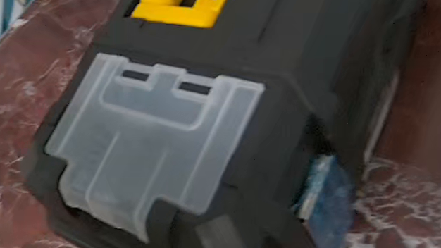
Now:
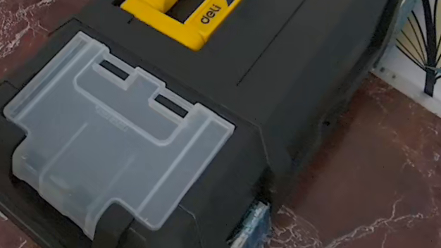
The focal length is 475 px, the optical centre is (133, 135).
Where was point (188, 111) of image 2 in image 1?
[211, 87]
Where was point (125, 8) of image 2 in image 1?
[135, 15]
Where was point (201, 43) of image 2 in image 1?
[214, 18]
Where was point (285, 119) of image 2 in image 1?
[319, 58]
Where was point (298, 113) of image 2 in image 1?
[333, 47]
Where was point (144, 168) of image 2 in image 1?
[179, 156]
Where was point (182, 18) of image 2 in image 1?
[191, 3]
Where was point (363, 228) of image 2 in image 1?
out of view
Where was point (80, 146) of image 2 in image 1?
[117, 157]
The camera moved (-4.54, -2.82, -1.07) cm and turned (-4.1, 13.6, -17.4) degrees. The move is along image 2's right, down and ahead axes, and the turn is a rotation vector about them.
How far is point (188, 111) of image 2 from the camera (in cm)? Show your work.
Match in image 1: (211, 87)
Lens distortion: small
Corrected for the turn = (211, 87) rotated by (4.1, -13.6, 17.4) degrees = (115, 62)
Parallax in x = 115 - 188 = -73 px
Pixels from centre = 115 - 133 = -18 px
Depth = (focal length * move right - pixels from centre * move ahead) / parallax = (475 * (-4.54) - (-18) * (-1.07)) / (-73) = (-2156.5 - 19.26) / (-73) = -2175.76 / (-73) = 29.8 cm
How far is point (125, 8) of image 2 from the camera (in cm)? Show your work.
Match in image 1: (135, 15)
Lens distortion: small, but non-square pixels can throw off triangulation
Depth by eye: about 35.9 cm
